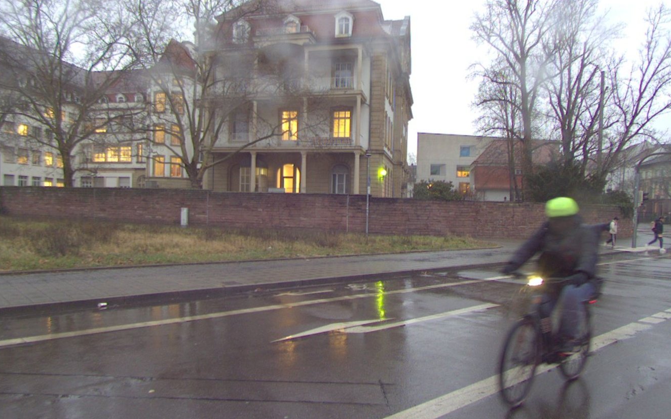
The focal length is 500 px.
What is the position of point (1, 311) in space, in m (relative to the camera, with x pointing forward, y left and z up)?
(6.97, 4.86, -1.44)

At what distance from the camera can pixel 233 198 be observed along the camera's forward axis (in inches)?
1259

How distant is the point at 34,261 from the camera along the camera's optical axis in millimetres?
10495

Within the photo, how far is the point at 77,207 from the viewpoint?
35149 millimetres

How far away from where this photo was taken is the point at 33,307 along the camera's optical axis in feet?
23.9

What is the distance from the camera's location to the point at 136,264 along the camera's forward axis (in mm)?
11291

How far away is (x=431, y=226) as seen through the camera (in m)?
31.1

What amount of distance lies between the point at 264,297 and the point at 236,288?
92 centimetres

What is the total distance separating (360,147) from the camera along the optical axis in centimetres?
4048

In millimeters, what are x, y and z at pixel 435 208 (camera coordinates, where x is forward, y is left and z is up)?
(31113, -6013, 39)

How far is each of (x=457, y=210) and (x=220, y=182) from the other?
76.4ft

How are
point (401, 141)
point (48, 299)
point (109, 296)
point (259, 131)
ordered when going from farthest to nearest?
point (401, 141)
point (259, 131)
point (109, 296)
point (48, 299)

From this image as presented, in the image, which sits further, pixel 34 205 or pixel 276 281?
pixel 34 205

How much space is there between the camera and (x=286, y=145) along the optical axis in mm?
41530

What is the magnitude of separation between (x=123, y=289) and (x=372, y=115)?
36365 mm

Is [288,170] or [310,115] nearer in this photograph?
[310,115]

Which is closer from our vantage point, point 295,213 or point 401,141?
point 295,213

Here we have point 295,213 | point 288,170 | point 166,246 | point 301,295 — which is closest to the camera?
point 301,295

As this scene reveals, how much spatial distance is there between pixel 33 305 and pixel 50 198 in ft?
109

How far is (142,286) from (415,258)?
30.8ft

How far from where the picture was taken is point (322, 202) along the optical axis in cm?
3093

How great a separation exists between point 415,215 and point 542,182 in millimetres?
9470

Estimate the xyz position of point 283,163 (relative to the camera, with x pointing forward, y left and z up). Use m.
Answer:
(44.87, 4.73, 3.92)
